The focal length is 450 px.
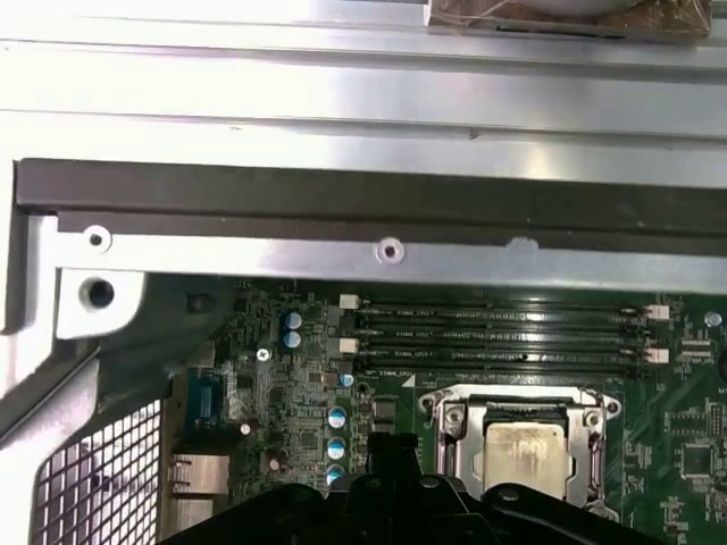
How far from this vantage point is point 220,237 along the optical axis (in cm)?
7.6

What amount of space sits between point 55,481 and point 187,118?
0.643 ft

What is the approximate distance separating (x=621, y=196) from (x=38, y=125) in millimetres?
289

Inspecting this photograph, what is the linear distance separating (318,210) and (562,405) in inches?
7.63

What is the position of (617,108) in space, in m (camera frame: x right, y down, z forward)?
(0.148, -0.098, 0.257)

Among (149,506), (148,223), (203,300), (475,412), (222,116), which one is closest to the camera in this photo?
(148,223)

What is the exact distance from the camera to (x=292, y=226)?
7.6cm

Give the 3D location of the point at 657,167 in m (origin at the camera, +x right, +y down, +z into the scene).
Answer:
(0.172, -0.064, 0.259)

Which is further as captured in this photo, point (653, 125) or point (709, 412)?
point (653, 125)

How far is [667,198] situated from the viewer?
77 mm

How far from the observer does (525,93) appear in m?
0.26

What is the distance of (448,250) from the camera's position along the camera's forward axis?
3.04 inches

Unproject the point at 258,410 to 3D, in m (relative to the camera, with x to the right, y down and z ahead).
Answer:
(-0.050, 0.065, 0.222)

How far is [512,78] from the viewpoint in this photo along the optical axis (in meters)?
0.26

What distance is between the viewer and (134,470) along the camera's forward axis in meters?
0.16

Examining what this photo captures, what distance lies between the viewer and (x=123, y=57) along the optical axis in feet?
0.82

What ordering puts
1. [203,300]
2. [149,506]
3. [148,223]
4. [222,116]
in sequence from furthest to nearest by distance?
[222,116]
[149,506]
[203,300]
[148,223]

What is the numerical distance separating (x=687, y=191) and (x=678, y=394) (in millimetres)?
197

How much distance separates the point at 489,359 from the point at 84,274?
18.9cm

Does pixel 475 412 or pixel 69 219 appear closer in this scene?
pixel 69 219

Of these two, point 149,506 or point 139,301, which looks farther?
point 149,506

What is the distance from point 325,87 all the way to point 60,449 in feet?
0.72

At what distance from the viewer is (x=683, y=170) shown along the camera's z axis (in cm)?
25.9
